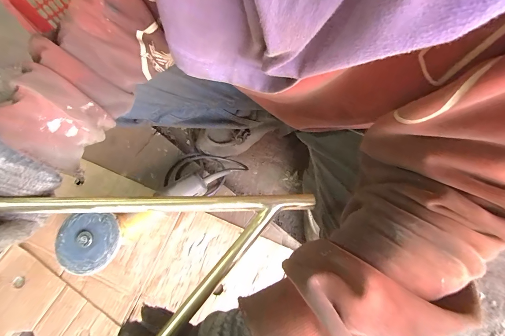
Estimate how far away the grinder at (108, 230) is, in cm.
55.9
